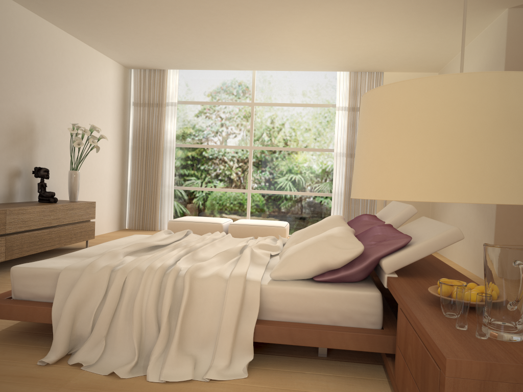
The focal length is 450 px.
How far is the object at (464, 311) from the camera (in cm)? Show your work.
Endpoints: (464, 287), (462, 330)
Real size ≈ 16.2 cm
Size in the image = sqrt((464 - 462)^2 + (330 - 287)^2) = 43 px
Depth = focal length * real size / size in the image = 450 * 16.2 / 43 = 169.5 cm
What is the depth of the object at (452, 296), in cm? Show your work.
Endpoints: (451, 279), (451, 318)
Real size ≈ 15.8 cm
Size in the image = 318 - 279 = 39 px
Depth = focal length * real size / size in the image = 450 * 15.8 / 39 = 182.3 cm
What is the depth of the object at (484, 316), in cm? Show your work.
Endpoints: (485, 293), (480, 338)
Real size ≈ 16.2 cm
Size in the image = sqrt((485 - 480)^2 + (338 - 293)^2) = 45 px
Depth = focal length * real size / size in the image = 450 * 16.2 / 45 = 162.0 cm
